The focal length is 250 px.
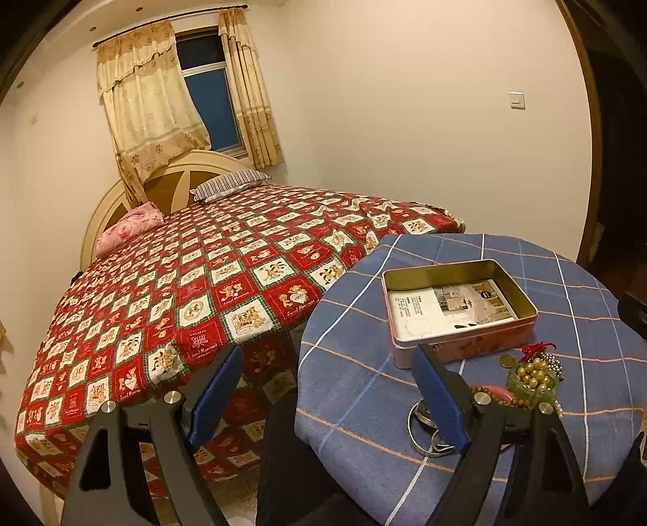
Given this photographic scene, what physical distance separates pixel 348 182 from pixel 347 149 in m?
0.33

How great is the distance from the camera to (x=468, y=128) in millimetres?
1086

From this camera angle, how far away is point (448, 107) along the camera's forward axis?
3.630 ft

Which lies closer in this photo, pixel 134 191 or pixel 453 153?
pixel 453 153

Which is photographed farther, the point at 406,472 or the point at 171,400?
the point at 406,472

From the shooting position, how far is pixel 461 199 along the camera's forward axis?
4.541 ft

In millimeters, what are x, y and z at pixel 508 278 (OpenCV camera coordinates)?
(275, -1, 302)

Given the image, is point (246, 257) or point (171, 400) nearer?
point (171, 400)

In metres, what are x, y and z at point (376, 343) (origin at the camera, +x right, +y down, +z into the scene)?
(0.066, 0.084, 0.312)

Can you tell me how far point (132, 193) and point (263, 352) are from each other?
201.4 cm

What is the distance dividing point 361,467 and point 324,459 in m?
0.04

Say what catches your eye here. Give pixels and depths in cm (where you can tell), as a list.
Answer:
- jewelry [531, 380]
- tin [459, 309]: 33.2 cm

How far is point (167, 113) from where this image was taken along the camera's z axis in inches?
56.14

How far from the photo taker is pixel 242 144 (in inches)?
78.44

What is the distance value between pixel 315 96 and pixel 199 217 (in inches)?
65.76

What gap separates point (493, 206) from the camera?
3.982ft

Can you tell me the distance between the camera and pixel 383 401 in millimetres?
234

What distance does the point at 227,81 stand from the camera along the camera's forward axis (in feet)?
5.46
